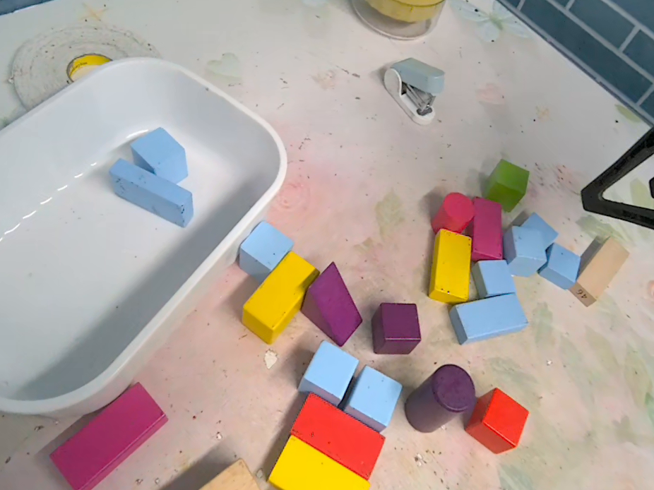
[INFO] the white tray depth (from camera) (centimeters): 32.7
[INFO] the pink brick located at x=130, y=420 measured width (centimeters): 3.0
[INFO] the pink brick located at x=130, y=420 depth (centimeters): 29.2
